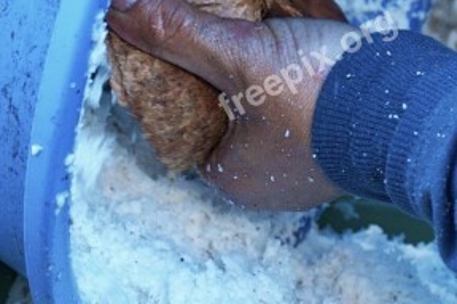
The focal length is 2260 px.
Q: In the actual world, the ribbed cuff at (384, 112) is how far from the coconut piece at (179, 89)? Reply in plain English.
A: The distance of the ribbed cuff at (384, 112) from the coconut piece at (179, 89) is about 6.0in.
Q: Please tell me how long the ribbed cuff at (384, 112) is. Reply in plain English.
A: Taking its longest dimension, the ribbed cuff at (384, 112) measures about 3.4in.
